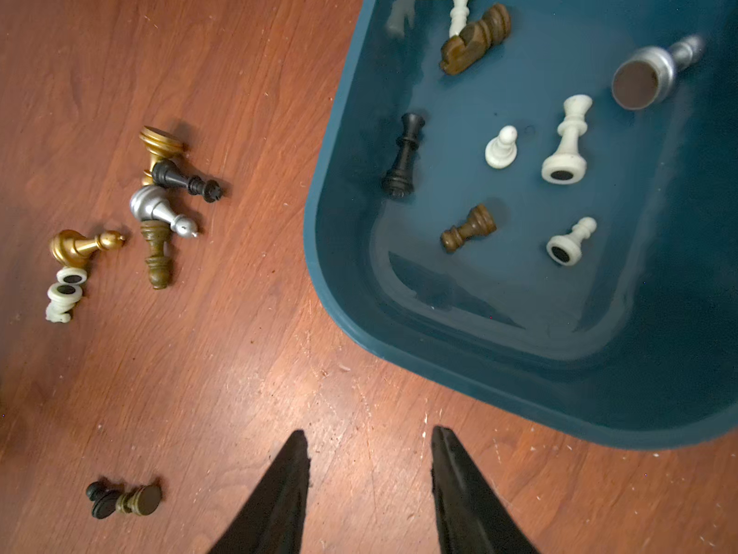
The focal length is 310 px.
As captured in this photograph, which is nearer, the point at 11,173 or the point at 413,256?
the point at 413,256

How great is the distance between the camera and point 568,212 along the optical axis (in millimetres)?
160

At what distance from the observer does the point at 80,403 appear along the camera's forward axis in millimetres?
228

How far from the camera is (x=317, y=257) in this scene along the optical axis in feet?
0.412

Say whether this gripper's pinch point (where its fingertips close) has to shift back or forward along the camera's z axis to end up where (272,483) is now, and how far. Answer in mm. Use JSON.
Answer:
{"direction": "back", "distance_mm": 22}

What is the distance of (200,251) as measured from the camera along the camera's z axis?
21.2 centimetres

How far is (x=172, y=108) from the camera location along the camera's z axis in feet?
0.731

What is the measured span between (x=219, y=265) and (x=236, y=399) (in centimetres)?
8.1

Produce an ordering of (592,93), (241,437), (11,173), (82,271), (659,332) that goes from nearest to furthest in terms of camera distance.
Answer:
1. (659,332)
2. (592,93)
3. (241,437)
4. (82,271)
5. (11,173)

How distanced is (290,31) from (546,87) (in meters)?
0.164

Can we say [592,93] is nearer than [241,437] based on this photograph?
Yes

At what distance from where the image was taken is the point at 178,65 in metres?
0.224

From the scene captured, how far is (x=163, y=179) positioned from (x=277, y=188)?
3.04 inches

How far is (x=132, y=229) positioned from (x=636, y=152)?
1.031 ft

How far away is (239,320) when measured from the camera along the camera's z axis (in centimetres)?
20.3

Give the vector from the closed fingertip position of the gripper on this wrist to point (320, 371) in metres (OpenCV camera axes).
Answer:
(-0.033, 0.004, 0.094)

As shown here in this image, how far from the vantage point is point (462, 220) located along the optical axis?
0.562 ft

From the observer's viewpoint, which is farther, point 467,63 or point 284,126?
point 284,126

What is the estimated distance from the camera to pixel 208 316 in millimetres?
208

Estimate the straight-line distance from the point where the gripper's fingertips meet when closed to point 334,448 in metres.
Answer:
0.103

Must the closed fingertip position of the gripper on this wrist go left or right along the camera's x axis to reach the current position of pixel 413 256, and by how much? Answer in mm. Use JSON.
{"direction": "right", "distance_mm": 22}

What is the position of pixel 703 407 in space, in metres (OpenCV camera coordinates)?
(0.106, 0.039, 0.096)

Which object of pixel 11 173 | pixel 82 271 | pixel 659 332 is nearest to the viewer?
pixel 659 332

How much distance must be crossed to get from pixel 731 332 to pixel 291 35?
263 mm

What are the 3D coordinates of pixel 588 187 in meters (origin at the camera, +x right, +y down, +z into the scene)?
(0.115, -0.044, 0.158)

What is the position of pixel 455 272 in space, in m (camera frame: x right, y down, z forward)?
(0.048, -0.002, 0.171)

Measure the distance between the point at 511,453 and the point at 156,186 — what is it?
0.864 feet
